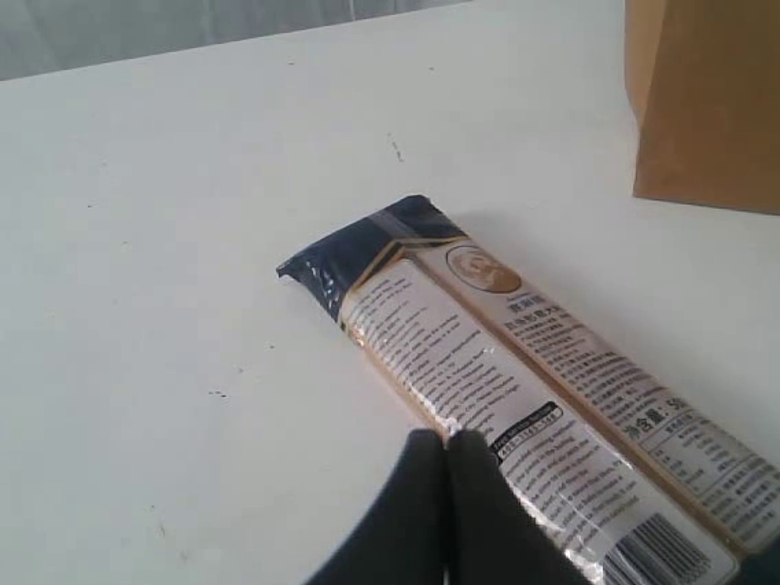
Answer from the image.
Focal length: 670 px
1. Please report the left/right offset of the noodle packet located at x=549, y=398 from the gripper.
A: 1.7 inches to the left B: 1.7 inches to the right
B
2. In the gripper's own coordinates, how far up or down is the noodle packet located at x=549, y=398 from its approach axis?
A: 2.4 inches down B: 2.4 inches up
A
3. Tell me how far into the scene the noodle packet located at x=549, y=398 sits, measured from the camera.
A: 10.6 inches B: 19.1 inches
A
